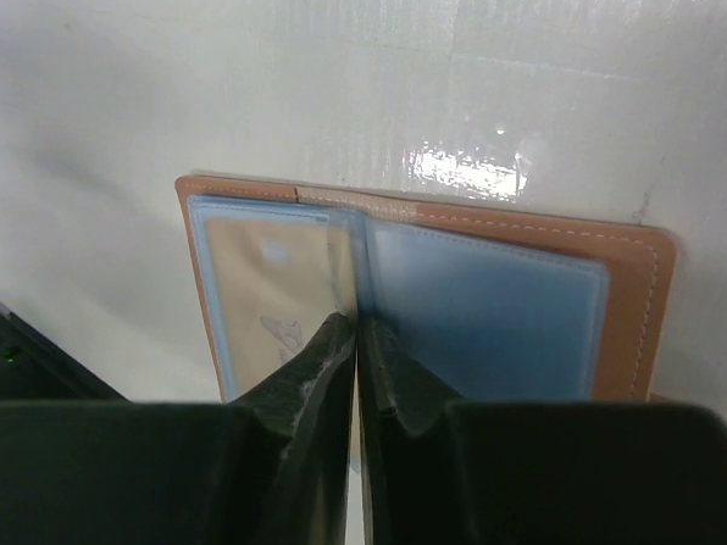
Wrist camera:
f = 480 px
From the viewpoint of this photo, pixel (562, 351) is 12 centimetres away.
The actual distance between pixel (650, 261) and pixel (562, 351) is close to 3 centimetres.
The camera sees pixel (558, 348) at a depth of 12 centimetres.
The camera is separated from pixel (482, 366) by 13 centimetres.
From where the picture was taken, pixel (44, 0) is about 19 centimetres away.
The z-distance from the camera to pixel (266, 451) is 4 centimetres.
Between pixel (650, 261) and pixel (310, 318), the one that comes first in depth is pixel (650, 261).
